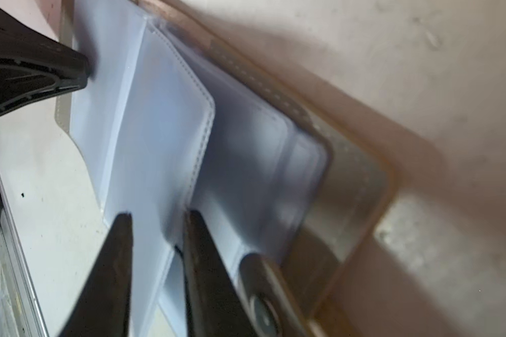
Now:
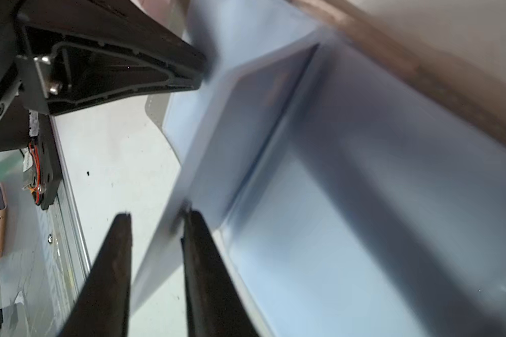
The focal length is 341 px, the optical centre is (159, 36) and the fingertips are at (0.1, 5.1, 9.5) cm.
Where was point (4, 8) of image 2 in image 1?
out of view
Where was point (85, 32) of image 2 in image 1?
out of view
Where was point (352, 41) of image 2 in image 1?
[176, 29]
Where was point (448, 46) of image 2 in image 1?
[232, 22]
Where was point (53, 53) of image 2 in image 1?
out of view
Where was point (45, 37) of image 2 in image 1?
out of view
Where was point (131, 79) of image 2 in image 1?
[24, 88]
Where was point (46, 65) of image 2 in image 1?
out of view
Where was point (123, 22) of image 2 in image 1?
[3, 36]
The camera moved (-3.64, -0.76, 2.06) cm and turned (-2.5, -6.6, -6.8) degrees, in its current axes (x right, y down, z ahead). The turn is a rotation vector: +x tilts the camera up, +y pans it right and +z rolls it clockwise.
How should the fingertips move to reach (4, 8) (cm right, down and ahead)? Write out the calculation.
Same point in image 1: out of view, so can't triangulate
Depth ≈ 13.1 cm
Right of the camera = (x - centre x) · depth / focal length = (4 - 159) · 13.1 / 341 = -6.0 cm
Down from the camera = (y - centre y) · depth / focal length = (8 - 36) · 13.1 / 341 = -1.1 cm
From the fingertips = (right, down, depth) - fingertips = (-6.0, -1.1, 13.1) - (0.1, 5.1, 9.5) = (-6.1, -6.2, 3.6) cm
Is that point where the fingertips would close? no
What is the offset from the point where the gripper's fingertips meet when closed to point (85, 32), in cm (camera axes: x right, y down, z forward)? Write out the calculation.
Same point in image 1: out of view, so can't triangulate
Depth ≈ 13.8 cm
Right of the camera = (x - centre x) · depth / focal length = (85 - 159) · 13.8 / 341 = -3.0 cm
Down from the camera = (y - centre y) · depth / focal length = (32 - 36) · 13.8 / 341 = -0.2 cm
From the fingertips = (right, down, depth) - fingertips = (-3.0, -0.2, 13.8) - (0.1, 5.1, 9.5) = (-3.1, -5.3, 4.3) cm
Is that point where the fingertips would close? no
